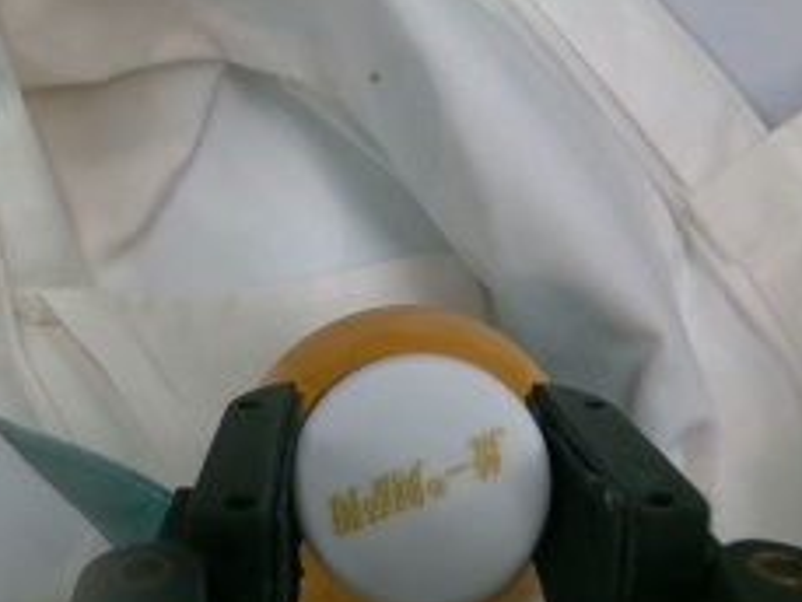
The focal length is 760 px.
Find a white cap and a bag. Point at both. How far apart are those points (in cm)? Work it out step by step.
White cap: pixel (422, 460), depth: about 8.8 cm
Bag: pixel (180, 166), depth: about 26.1 cm
Difference in the image plane: about 10.9 cm
Depth difference = 26.1 - 8.8 = 17.3 cm
Distance = sqrt(difference in the image plane^2 + depth difference^2) = sqrt(10.9^2 + 17.3^2) = 20.4 cm
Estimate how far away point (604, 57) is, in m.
0.24
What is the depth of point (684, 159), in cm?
23.0
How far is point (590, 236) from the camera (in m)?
0.17
